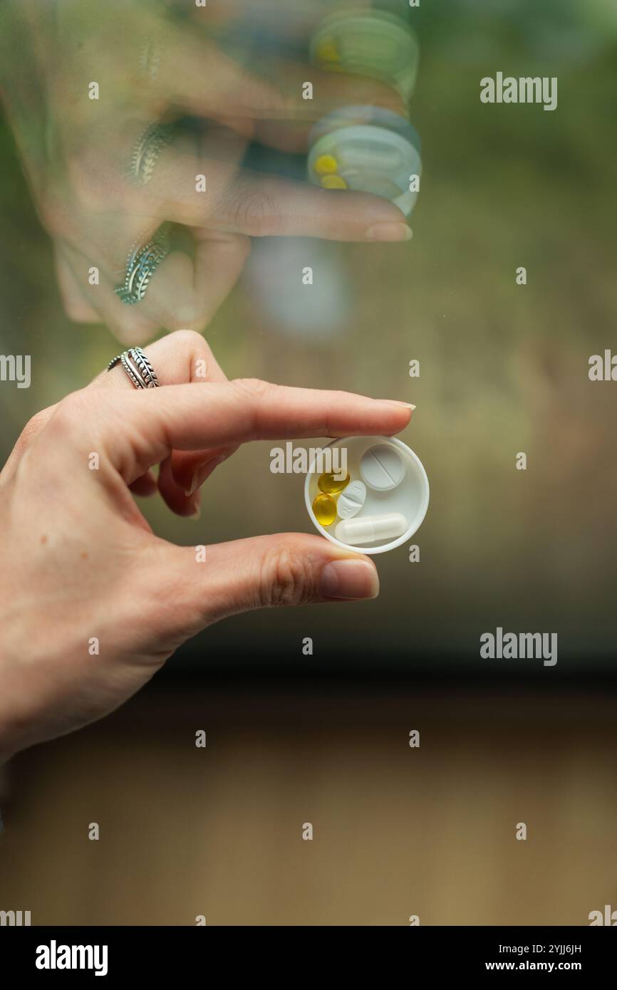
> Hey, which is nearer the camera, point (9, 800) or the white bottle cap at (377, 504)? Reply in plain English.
The white bottle cap at (377, 504), it seems.
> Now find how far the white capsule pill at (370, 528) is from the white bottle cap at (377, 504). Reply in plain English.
Around 0.010 metres, point to point.
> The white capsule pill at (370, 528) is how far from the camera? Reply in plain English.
It's roughly 0.322 metres from the lens.
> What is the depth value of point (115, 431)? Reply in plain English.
Estimated at 0.297 metres.
